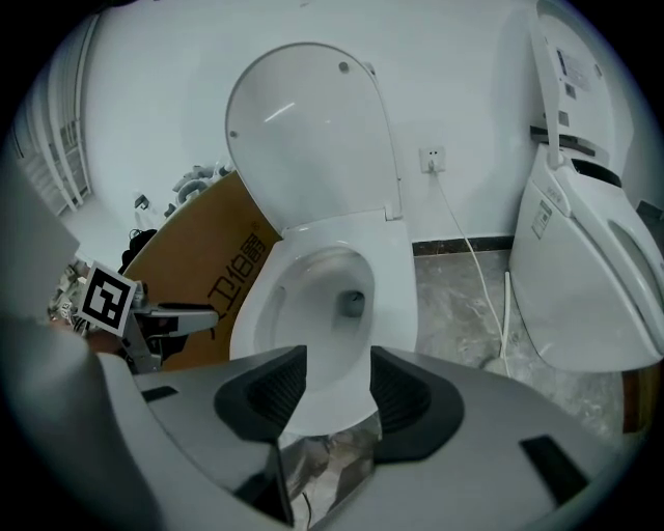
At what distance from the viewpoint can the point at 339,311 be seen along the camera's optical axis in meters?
0.49

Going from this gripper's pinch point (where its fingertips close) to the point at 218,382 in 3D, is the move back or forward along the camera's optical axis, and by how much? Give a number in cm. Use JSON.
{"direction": "back", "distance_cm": 6.0}

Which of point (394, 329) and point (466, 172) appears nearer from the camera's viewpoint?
point (394, 329)

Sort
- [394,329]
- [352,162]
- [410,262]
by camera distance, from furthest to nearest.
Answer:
[352,162] → [410,262] → [394,329]

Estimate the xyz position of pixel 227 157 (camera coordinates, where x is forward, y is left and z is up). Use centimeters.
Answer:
(50.6, 45.3, 47.9)

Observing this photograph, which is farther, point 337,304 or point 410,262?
point 337,304

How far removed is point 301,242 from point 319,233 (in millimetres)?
51

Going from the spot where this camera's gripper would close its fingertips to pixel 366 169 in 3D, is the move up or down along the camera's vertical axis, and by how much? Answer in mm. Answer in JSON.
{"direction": "up", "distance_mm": 248}

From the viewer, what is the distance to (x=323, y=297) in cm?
47.8

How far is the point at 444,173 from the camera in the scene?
0.41 metres

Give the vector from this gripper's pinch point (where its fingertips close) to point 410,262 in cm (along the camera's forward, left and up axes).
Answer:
(13.4, -13.2, 6.3)

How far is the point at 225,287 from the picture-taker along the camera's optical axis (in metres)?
0.39

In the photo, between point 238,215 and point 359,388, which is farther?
point 238,215

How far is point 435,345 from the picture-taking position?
0.46 meters

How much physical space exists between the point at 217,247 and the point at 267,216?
0.17m

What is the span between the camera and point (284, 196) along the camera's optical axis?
0.36 m

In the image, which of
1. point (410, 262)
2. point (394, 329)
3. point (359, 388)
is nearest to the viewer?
point (359, 388)

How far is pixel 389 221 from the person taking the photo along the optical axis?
1.002ft

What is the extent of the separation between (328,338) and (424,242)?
1.916ft

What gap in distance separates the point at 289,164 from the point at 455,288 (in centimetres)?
72.3

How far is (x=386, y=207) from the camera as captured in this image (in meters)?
0.32

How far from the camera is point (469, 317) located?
0.46 meters

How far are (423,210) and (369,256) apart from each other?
1.414 feet

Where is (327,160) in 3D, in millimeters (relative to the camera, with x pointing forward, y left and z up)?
(278, 13, 220)

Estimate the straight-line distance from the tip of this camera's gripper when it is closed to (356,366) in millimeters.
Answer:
110

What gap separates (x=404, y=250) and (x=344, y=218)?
16.3 centimetres

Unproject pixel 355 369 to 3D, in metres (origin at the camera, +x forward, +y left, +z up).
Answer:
(0.179, -0.027, -0.129)
